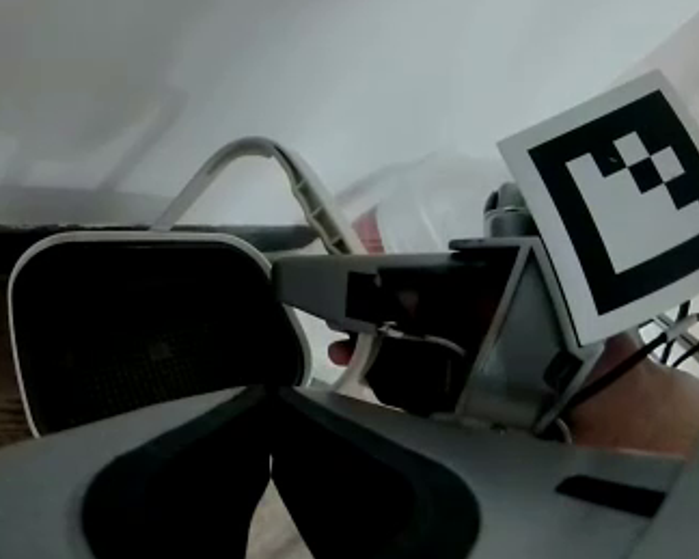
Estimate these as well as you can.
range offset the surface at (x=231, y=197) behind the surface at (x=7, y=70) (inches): 11.5
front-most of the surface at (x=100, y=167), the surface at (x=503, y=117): surface at (x=100, y=167)
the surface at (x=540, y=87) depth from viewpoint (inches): 20.8
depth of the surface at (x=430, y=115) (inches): 17.1
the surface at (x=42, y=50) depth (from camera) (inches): 3.9
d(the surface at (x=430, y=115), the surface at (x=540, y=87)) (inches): 11.4
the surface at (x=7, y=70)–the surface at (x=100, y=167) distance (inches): 4.8
